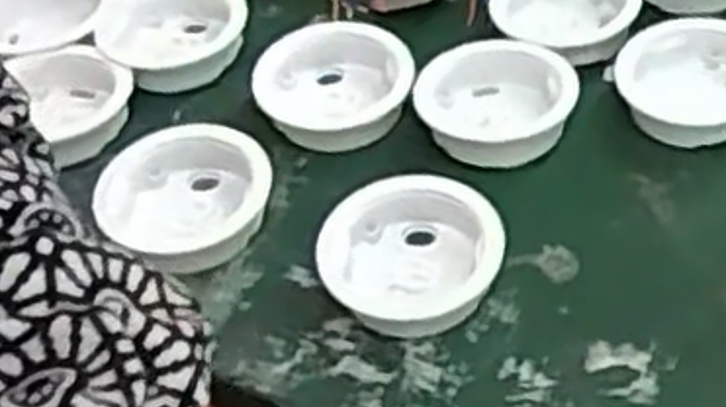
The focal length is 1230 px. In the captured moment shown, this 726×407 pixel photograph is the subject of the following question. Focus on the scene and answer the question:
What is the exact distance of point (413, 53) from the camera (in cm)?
60.3

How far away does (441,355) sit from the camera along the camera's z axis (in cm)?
48.5

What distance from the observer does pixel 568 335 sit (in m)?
0.479

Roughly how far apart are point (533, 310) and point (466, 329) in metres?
0.029

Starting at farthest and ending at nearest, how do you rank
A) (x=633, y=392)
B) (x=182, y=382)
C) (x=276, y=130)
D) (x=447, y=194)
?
(x=276, y=130) → (x=447, y=194) → (x=633, y=392) → (x=182, y=382)

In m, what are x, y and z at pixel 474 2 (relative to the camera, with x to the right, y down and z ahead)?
(0.059, -0.106, 0.643)

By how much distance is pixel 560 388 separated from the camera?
464 mm

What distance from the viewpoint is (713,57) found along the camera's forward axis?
582 millimetres

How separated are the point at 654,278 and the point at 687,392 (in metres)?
0.057

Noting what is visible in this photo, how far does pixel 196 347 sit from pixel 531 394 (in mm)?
155

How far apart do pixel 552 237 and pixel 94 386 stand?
0.831 feet

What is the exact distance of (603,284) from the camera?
49.9 cm

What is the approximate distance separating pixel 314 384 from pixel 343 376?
0.038 ft

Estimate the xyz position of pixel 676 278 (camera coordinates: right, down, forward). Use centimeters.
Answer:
(12.8, 3.1, 49.4)

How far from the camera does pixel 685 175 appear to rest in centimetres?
53.9

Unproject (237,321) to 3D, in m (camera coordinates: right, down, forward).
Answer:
(-0.051, 0.048, 0.513)

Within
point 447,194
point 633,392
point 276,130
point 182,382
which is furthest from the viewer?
point 276,130

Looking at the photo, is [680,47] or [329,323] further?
[680,47]

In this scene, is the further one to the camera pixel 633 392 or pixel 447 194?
pixel 447 194

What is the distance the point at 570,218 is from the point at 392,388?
0.115 meters

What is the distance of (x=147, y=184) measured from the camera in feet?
1.862

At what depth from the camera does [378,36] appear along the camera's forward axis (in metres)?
0.603
